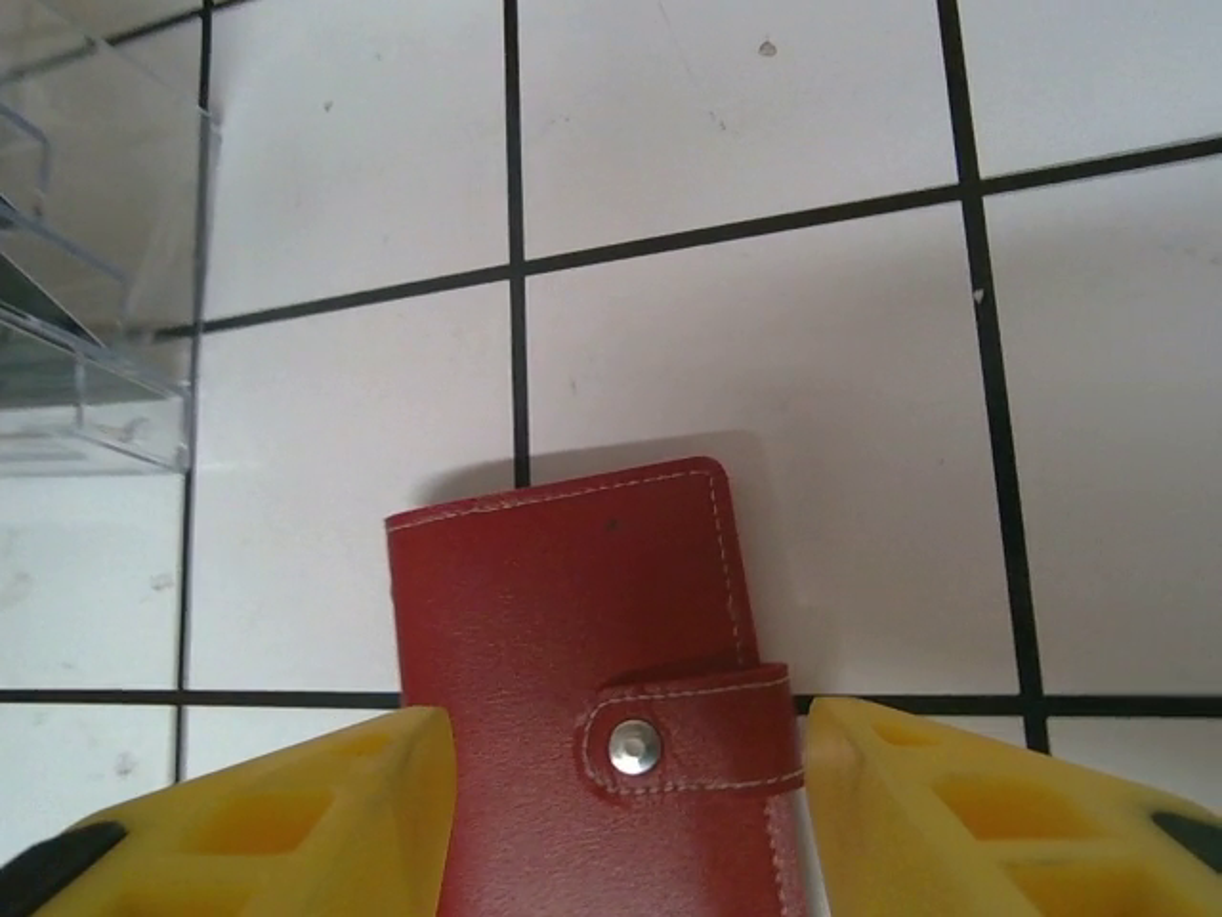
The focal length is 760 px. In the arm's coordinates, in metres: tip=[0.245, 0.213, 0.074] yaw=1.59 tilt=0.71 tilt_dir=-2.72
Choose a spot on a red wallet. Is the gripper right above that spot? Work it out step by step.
Red wallet: at (575, 612)
Going straight down, the gripper lands at: (707, 699)
Offset right in the picture ≈ -0.026 m
Offset up in the picture ≈ 0.015 m
Picture right, in the arm's axes = (cos(yaw), sin(yaw)) = (cos(1.59), sin(1.59)) = (-0.019, 1.000)
Picture up, in the arm's axes = (-sin(yaw), cos(yaw)) = (-1.000, -0.019)
Move = offset right * picture right + offset up * picture up = -0.026 * (-0.019, 1.000) + 0.015 * (-1.000, -0.019) = (-0.015, -0.026) m
Target = tip + move = (0.245, 0.213) + (-0.015, -0.026) = (0.230, 0.187) m
Length of the move = sqrt((-0.015)^2 + (-0.026)^2) = 0.030 m
Lined up (within 0.02 m)? 0.030 >= 0.02, so no
